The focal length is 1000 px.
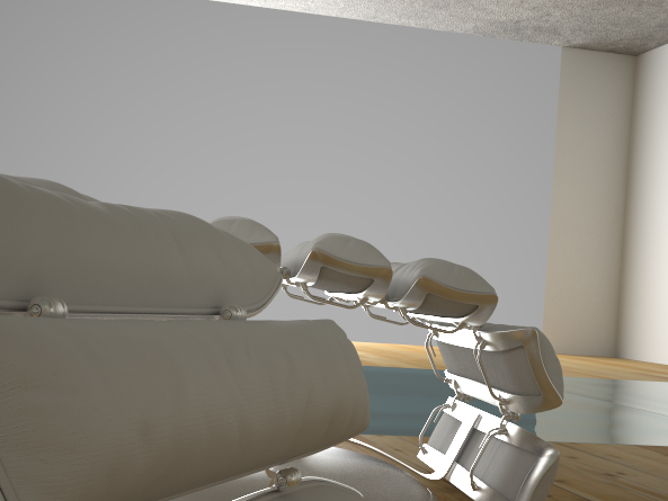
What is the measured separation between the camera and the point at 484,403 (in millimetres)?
3393

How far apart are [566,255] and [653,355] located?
1.04 m

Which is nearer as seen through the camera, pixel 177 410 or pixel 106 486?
pixel 106 486

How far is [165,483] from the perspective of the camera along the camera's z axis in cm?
63

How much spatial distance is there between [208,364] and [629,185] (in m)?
7.93

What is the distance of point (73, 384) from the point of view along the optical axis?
1.78 ft

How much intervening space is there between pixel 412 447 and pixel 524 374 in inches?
31.5

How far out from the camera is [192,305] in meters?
0.89

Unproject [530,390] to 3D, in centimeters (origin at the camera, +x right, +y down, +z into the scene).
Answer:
(29, 21, 149)

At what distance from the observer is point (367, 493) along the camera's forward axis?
4.94 ft

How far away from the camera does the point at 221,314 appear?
3.02ft

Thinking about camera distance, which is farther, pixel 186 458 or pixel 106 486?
pixel 186 458

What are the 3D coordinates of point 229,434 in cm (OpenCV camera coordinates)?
(-7, 13, 68)

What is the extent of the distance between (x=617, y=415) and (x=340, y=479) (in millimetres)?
2008

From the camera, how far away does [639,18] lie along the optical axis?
724 centimetres

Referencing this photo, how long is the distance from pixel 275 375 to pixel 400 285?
0.79 meters

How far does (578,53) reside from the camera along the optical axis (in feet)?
26.7

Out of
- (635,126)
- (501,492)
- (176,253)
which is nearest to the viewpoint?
(176,253)

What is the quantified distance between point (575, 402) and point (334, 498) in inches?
114

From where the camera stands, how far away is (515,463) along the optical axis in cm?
150

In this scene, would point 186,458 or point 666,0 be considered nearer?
point 186,458

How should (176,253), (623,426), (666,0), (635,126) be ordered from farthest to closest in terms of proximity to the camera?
(635,126), (666,0), (623,426), (176,253)

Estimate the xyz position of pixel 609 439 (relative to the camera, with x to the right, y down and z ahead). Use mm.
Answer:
(727, 500, 2646)
